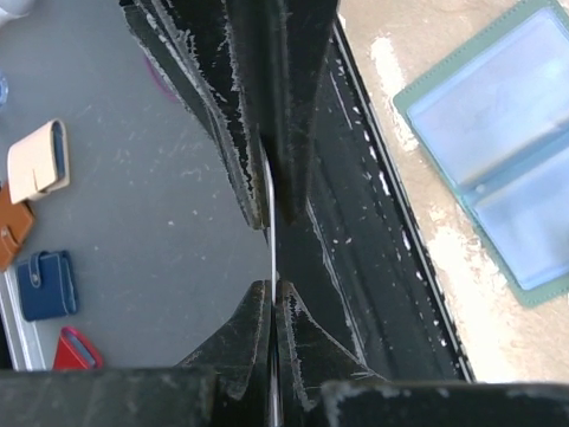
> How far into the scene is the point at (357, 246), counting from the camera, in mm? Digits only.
341
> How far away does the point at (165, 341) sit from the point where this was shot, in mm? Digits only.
452
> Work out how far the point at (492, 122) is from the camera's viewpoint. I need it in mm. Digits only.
279
